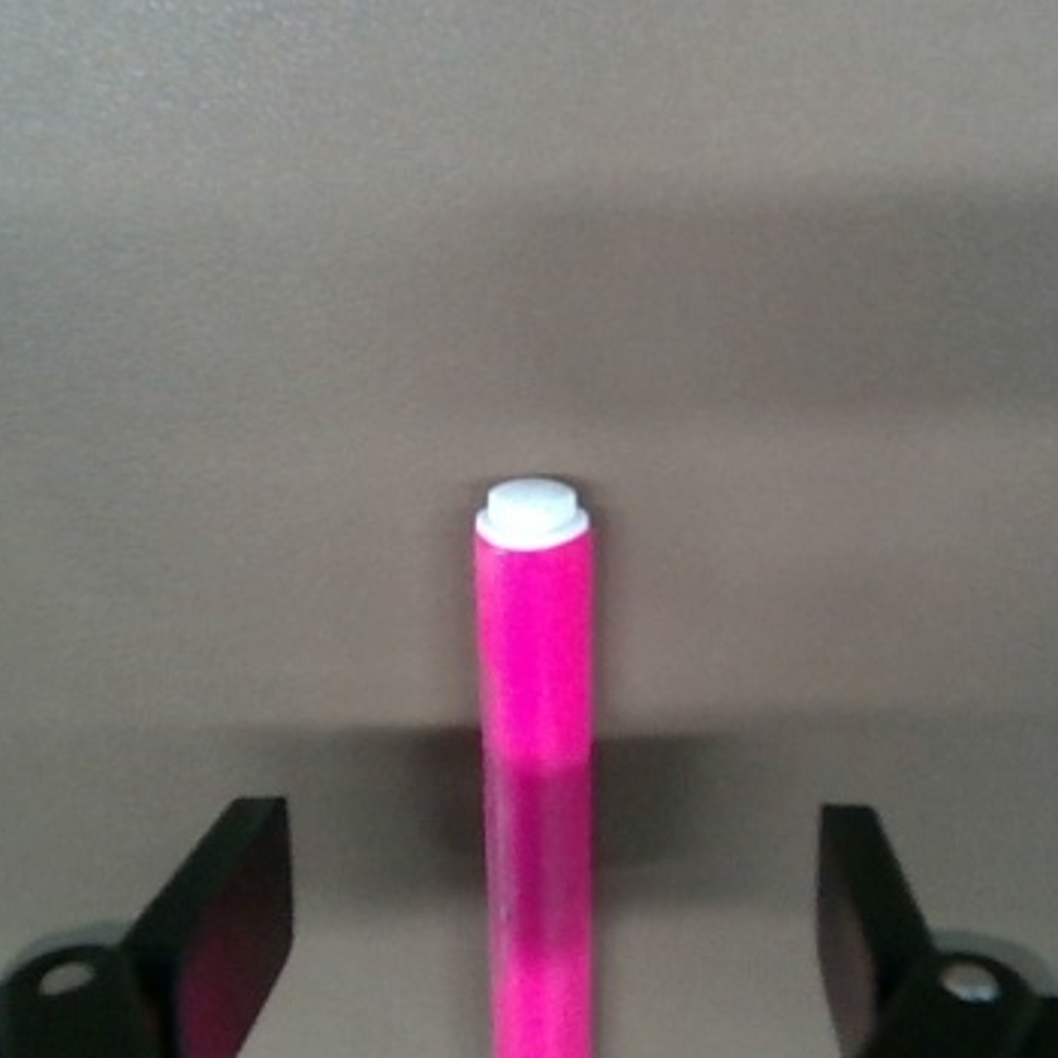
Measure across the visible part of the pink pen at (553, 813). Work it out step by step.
Physical size ≈ 1.5 cm
Edges: (483, 813), (592, 813)
Size in pixels = 592 - 483 = 109 px
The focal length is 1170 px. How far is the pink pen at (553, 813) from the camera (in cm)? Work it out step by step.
Distance = focal length × physical size / size in pixels = 1170 × 1.5 / 109 = 16.1 cm
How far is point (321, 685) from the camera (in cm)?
17.1
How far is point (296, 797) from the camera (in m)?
0.176
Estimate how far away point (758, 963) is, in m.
0.184
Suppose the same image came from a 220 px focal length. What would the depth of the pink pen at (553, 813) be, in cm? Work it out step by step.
Distance = focal length × physical size / size in pixels = 220 × 1.5 / 109 = 3.0 cm
